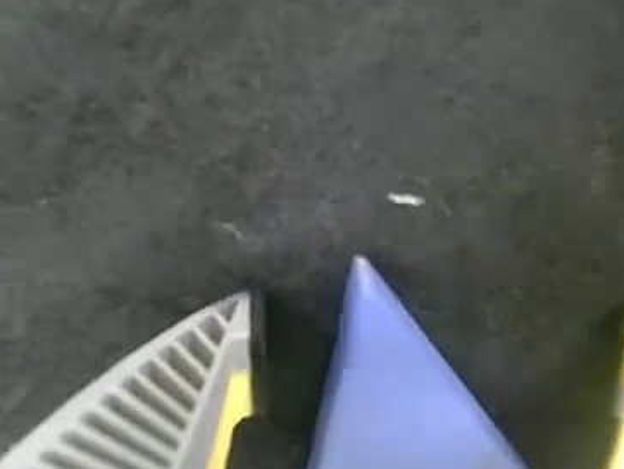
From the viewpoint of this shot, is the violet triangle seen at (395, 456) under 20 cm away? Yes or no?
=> Yes.
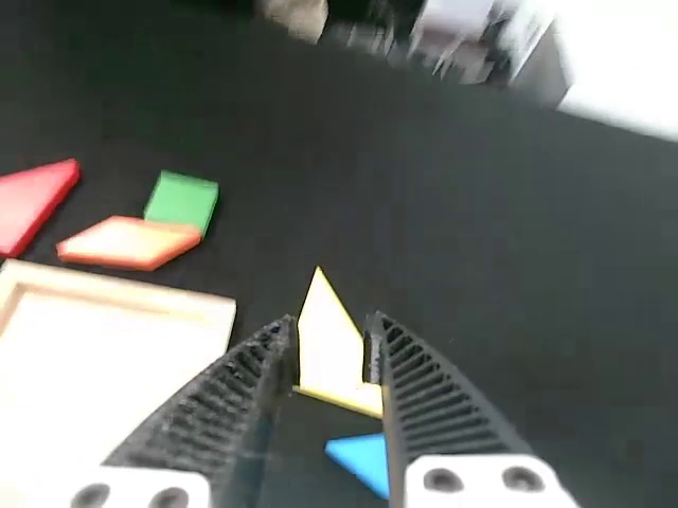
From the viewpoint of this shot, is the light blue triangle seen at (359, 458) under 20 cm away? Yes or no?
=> No.
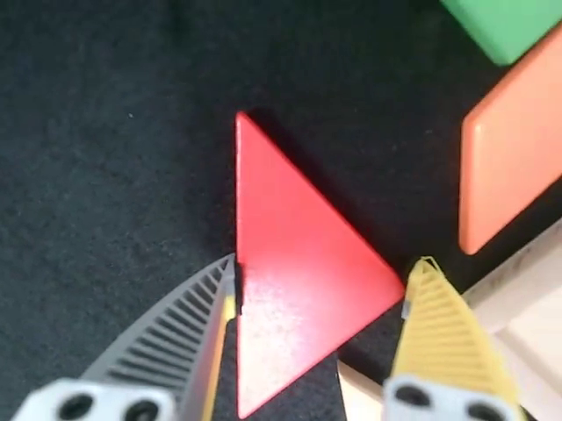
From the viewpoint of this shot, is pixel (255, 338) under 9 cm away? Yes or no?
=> No.
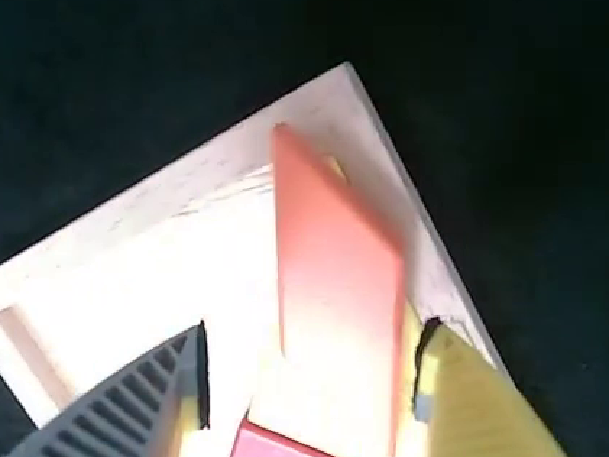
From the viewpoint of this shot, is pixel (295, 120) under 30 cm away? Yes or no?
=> Yes.
